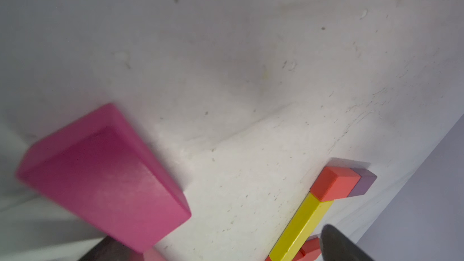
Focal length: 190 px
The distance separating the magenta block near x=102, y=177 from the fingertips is 64 mm.
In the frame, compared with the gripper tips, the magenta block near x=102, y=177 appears higher.
